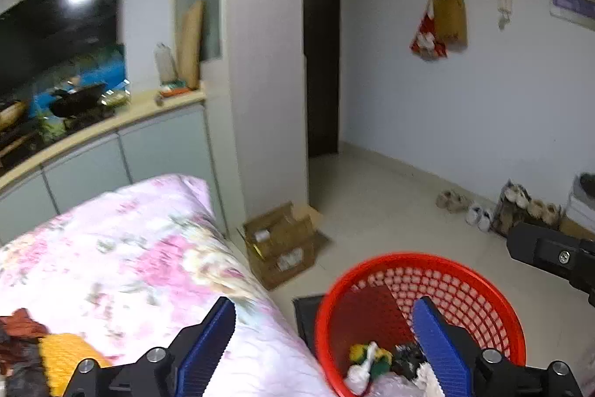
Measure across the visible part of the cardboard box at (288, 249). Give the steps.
Actual size: about 28.9 cm
Edge pixels: (271, 211), (299, 272)
Size in pixels = sqrt((299 - 271)^2 + (272 - 211)^2) = 67 px
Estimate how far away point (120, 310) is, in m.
0.194
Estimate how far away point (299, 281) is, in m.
1.149
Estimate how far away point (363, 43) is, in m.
1.739
